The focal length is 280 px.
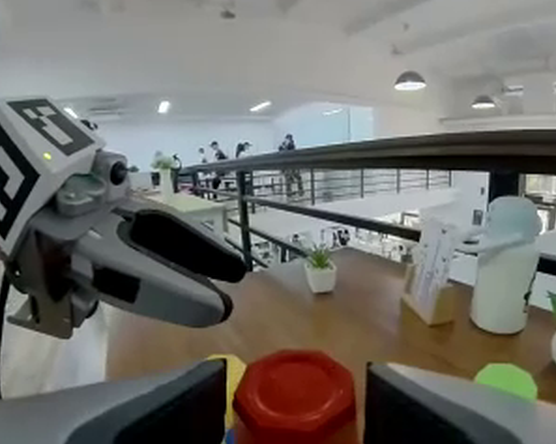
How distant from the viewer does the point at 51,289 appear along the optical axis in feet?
0.51

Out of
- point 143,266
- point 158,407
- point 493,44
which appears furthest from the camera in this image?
point 493,44

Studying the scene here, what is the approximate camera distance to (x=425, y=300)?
15.31 inches

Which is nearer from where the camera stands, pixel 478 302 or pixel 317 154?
pixel 478 302

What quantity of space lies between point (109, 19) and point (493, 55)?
6107 mm

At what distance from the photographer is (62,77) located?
332.0 cm

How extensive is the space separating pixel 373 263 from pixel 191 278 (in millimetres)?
545

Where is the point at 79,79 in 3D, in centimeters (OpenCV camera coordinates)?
(-287.1, -204.8, 341.8)

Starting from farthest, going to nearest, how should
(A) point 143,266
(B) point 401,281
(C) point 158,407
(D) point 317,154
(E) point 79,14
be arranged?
(E) point 79,14, (D) point 317,154, (B) point 401,281, (A) point 143,266, (C) point 158,407

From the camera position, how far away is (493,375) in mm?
167

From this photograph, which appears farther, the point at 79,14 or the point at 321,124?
the point at 321,124

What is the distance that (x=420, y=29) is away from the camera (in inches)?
148.19

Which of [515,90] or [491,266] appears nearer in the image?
[491,266]

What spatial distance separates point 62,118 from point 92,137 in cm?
2.6

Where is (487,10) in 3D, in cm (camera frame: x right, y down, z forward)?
(299.2, -311.1, 295.2)

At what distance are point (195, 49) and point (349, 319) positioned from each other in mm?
4483

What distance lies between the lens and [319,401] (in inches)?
3.90

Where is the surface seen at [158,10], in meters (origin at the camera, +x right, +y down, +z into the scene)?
(-1.738, -3.018, 3.382)

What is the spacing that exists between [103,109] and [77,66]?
3.066 ft

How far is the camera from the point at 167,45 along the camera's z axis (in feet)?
11.89

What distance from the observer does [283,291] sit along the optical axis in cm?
53.6

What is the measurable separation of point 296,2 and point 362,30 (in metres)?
1.22

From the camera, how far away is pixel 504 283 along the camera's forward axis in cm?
30.1
